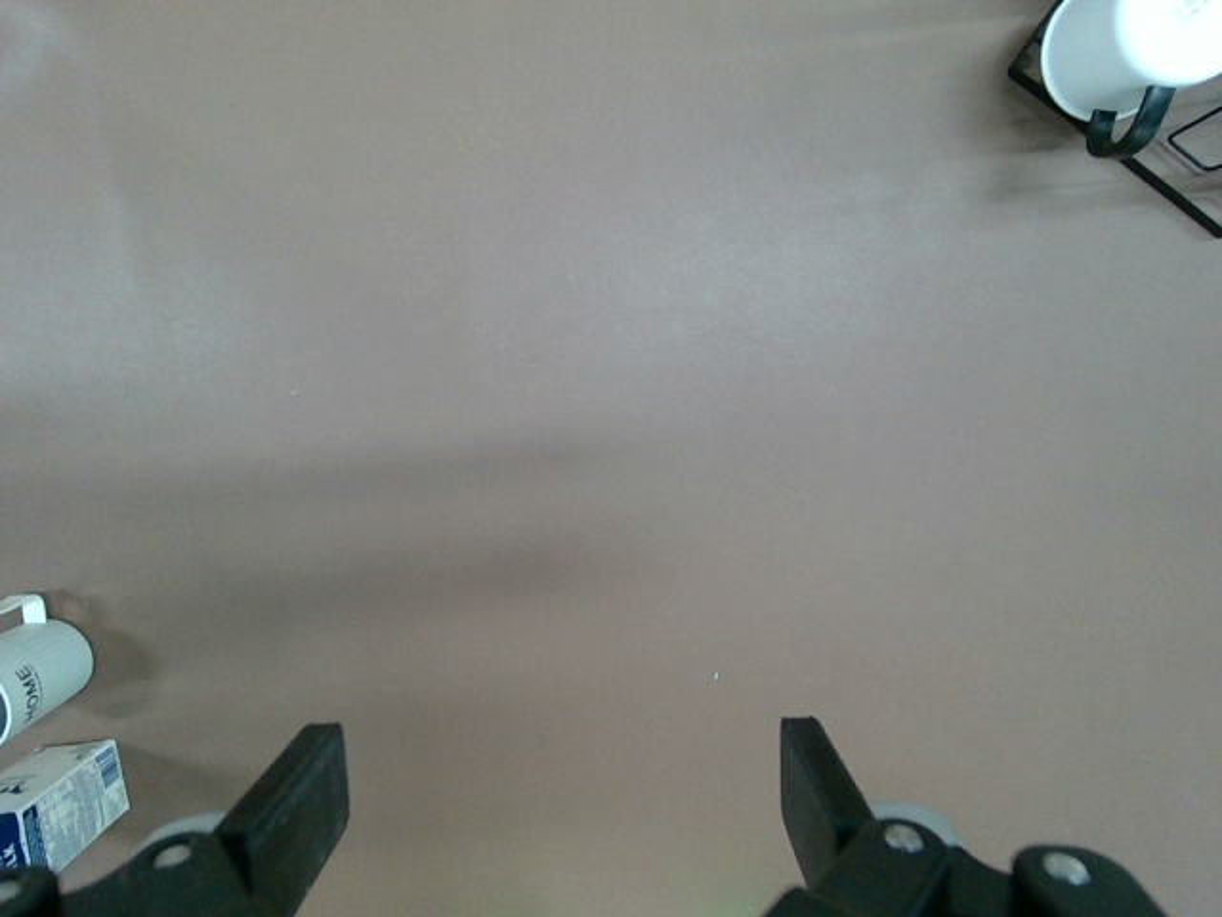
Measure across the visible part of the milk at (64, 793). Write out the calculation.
Physical size: about 10.5 cm
Edge pixels: (64, 746), (64, 868)
Apparent size = 868 - 746 = 122 px
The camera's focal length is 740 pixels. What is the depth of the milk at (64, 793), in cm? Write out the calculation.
Distance from the camera = focal length * physical size / apparent size = 740 * 10.5 / 122 = 63.7 cm
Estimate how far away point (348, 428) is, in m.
0.62
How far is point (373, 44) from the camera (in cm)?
57.6
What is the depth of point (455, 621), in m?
0.65
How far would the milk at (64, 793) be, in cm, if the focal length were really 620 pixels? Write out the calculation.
Distance from the camera = focal length * physical size / apparent size = 620 * 10.5 / 122 = 53.4 cm
